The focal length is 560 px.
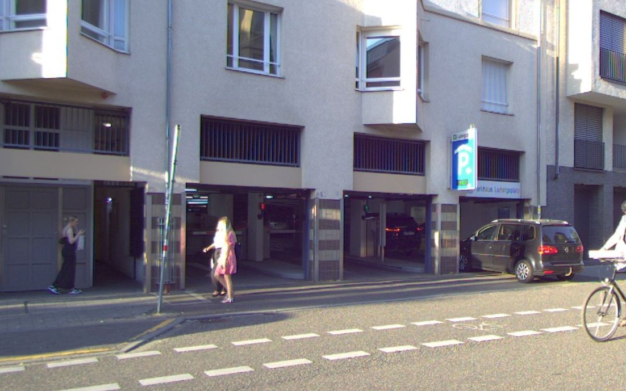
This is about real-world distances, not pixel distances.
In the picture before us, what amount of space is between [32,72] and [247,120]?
213 inches

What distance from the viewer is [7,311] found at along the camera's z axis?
973 cm

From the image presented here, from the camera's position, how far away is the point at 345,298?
11234 millimetres

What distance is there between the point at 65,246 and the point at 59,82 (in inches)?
124

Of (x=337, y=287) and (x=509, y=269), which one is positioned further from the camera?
(x=509, y=269)

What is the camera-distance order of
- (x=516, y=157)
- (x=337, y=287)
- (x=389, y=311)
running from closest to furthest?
(x=389, y=311) < (x=337, y=287) < (x=516, y=157)

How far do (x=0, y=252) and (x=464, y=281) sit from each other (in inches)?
410

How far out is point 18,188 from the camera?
41.7ft

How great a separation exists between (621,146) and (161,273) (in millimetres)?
18304

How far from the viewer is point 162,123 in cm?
1258

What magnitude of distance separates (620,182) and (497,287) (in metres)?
11.9

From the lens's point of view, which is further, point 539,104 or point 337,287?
point 539,104

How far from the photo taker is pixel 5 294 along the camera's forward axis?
11.5m

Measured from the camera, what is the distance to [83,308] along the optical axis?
10.0 meters

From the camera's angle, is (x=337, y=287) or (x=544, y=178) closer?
(x=337, y=287)

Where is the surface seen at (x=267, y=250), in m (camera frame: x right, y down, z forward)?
(-1.49, 1.83, 19.42)

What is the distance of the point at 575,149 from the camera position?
1916 centimetres

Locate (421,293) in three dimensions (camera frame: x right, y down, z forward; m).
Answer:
(2.36, 2.05, 11.91)

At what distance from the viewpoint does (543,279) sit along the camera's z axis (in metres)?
14.2

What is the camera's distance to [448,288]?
12.6m

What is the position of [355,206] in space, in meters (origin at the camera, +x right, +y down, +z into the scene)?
(1.62, 0.41, 20.47)

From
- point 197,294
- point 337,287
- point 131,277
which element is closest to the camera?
point 197,294

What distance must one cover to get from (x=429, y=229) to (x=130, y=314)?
9.23 meters
